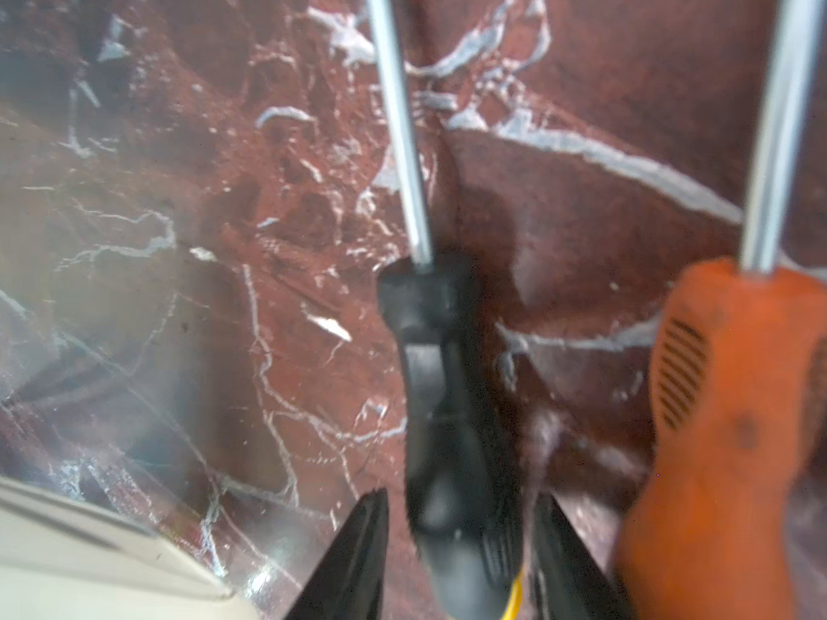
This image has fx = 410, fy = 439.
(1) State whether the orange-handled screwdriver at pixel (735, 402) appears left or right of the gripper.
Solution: Relative to my fingers, the orange-handled screwdriver at pixel (735, 402) is on my right.
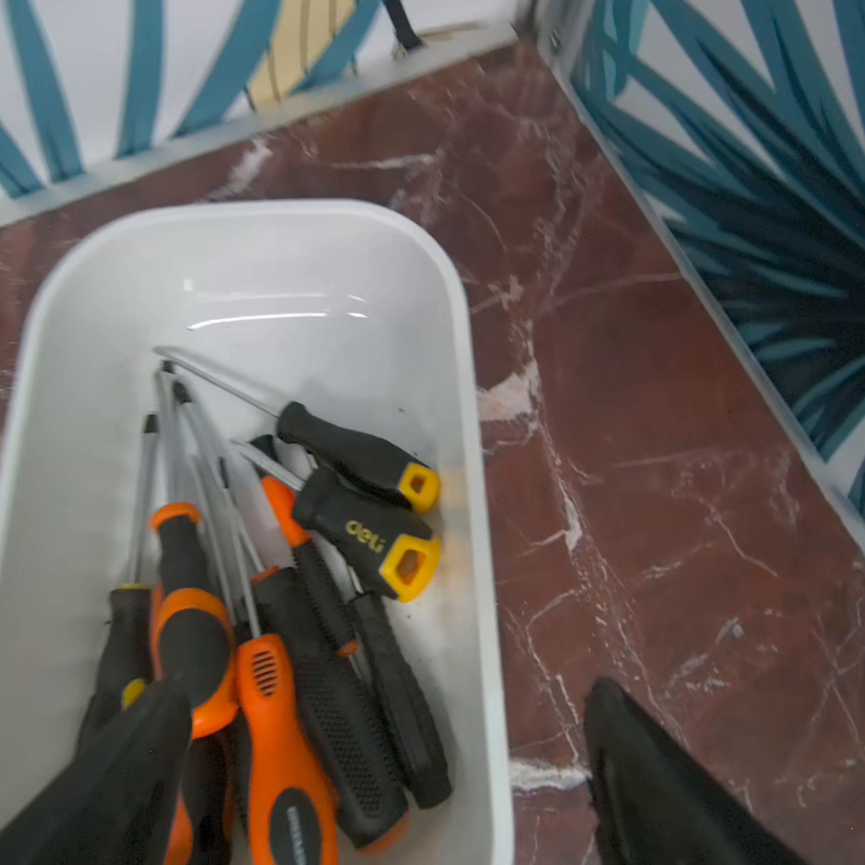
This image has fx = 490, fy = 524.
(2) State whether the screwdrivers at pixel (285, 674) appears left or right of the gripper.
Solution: Relative to my fingers, the screwdrivers at pixel (285, 674) is on my left.
